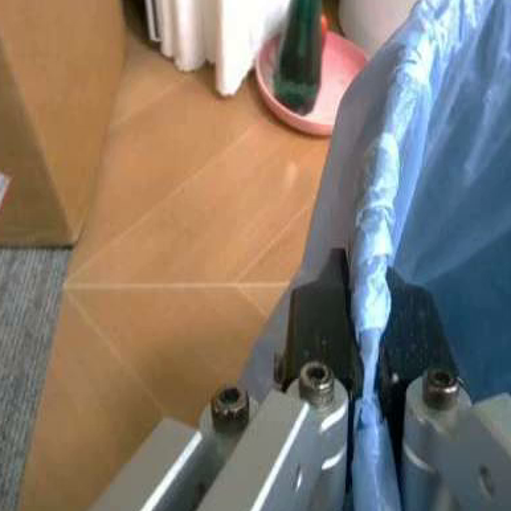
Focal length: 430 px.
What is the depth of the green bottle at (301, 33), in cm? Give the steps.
True size ≈ 6.0 cm
Edges: (283, 32), (323, 36)
Apparent size = sqrt((323 - 283)^2 + (36 - 32)^2) = 40 px
Distance = focal length * true size / apparent size = 430 * 6.0 / 40 = 64.5 cm
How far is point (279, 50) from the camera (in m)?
0.666
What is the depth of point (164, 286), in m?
0.527
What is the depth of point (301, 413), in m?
0.081
